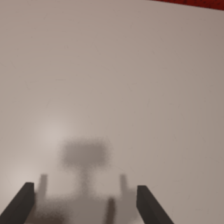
How far apart are the surface at x=172, y=67 and the surface at x=79, y=138 in real space, point to point? Reply in plain English. The surface at x=172, y=67 and the surface at x=79, y=138 sit about 23.9 cm from each other.
Any idea how far the surface at x=164, y=20 is from the surface at x=163, y=190? Reply in plain English. The distance separating the surface at x=164, y=20 and the surface at x=163, y=190 is roughly 35.2 cm.
In this image, which is closer: the surface at x=163, y=190 or the surface at x=122, y=89? Reply in plain English. Checking the surface at x=163, y=190 against the surface at x=122, y=89, the one with less depth is the surface at x=163, y=190.
how far apart the surface at x=122, y=89 and the surface at x=87, y=130
Reply in plain English. The Euclidean distance from the surface at x=122, y=89 to the surface at x=87, y=130 measures 9.9 cm.
Give me the depth of the surface at x=88, y=172. Reply in plain English. From the viewpoint of this photo, the surface at x=88, y=172 is 21.2 cm away.
the depth at the surface at x=172, y=67? Reply in plain English. The surface at x=172, y=67 has a depth from the camera of 34.5 cm.
How far is the surface at x=79, y=138 from where the picture was taken? Reply in plain English. In this image, the depth of the surface at x=79, y=138 is roughly 22.4 cm.
